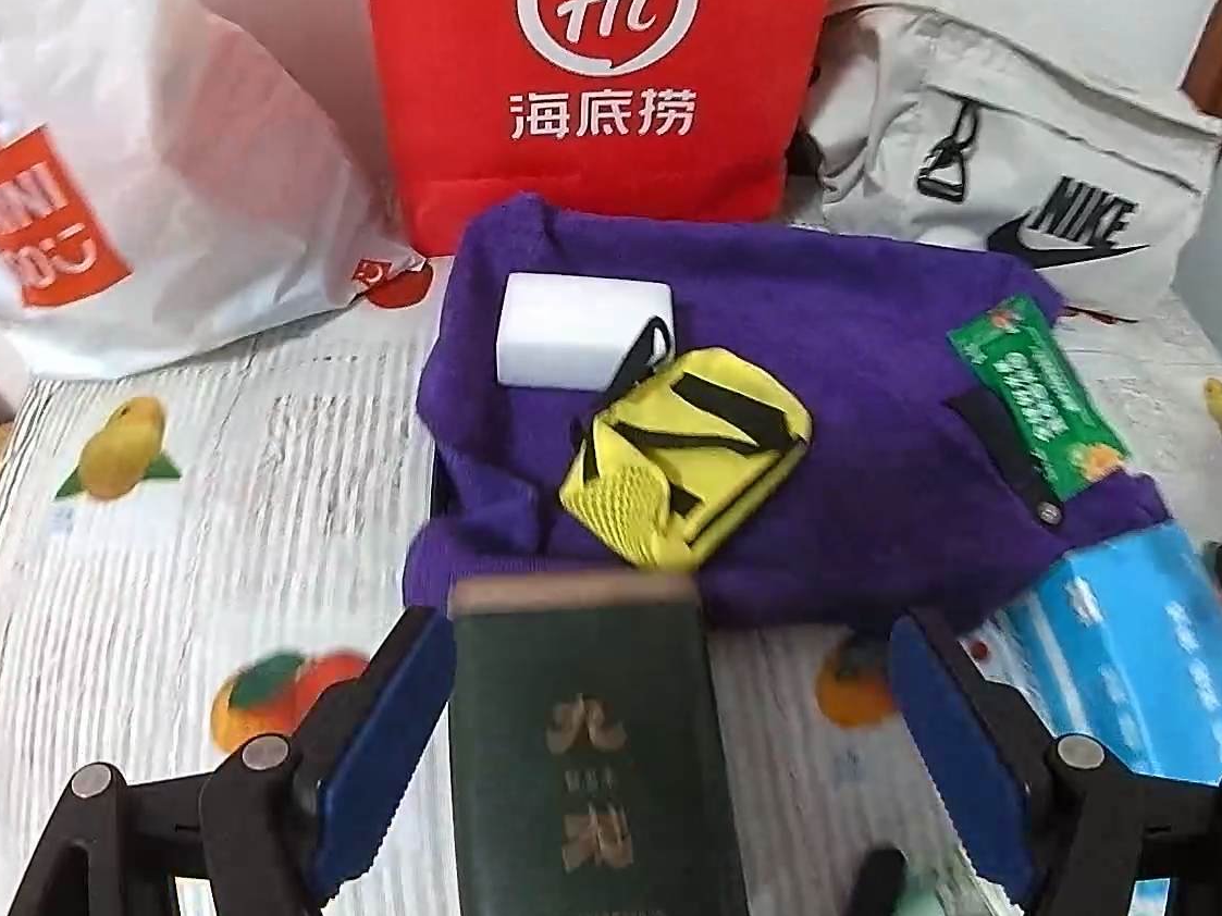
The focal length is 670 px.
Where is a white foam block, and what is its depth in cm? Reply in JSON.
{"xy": [587, 324], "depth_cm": 30.0}
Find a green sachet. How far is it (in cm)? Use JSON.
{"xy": [1032, 401], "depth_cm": 33.3}
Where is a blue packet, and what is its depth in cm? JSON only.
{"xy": [1139, 661], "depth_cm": 20.6}
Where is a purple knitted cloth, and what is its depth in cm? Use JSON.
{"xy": [847, 335], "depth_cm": 36.1}
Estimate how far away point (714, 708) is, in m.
0.185
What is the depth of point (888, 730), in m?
0.241
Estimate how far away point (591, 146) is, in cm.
33.1
